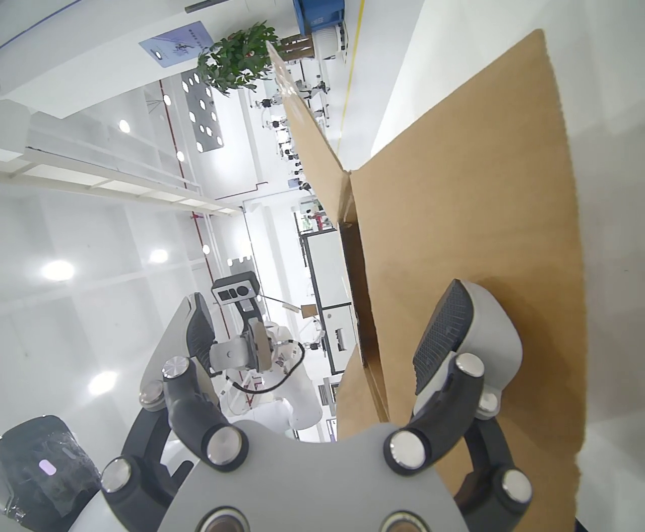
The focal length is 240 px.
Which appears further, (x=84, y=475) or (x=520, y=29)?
(x=84, y=475)

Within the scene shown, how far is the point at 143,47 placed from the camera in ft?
8.637

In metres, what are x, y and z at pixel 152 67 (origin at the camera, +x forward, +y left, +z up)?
(2.983, 2.170, 2.702)

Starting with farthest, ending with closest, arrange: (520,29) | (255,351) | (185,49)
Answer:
1. (185,49)
2. (255,351)
3. (520,29)

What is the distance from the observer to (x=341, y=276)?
1.146 meters

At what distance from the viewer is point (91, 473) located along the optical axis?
0.435 m

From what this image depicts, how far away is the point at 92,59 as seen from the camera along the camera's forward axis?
8.602 feet

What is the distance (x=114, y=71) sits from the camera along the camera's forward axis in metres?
2.911

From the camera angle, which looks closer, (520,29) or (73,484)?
(520,29)

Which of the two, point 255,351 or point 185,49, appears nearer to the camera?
point 255,351

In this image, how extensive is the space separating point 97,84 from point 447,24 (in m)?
4.826

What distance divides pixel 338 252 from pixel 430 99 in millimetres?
812

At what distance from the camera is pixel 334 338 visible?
3.893 feet

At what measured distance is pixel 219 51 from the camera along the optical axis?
271.5cm

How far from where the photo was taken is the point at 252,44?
8.502 feet

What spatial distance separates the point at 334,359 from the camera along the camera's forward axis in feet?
3.938

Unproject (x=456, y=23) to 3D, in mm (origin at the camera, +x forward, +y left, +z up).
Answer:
(240, -151, 273)

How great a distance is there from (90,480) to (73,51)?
4.350 metres

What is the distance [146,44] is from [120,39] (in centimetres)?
26.5

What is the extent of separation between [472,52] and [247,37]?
3.567 metres

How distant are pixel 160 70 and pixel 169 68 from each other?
137 mm

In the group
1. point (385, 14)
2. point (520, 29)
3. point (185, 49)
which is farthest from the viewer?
point (185, 49)

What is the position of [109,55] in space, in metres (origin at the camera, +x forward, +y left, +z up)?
(2.633, 2.499, 2.633)
